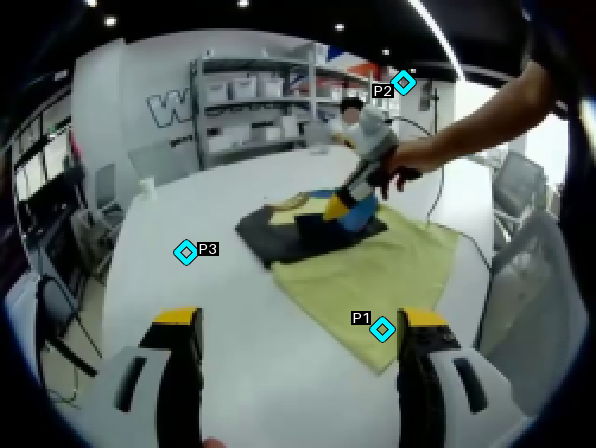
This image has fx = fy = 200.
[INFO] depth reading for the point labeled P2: 432.1 cm
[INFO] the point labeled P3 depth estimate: 35.6 cm
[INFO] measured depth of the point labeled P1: 20.8 cm
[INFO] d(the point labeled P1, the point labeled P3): 37.6 cm
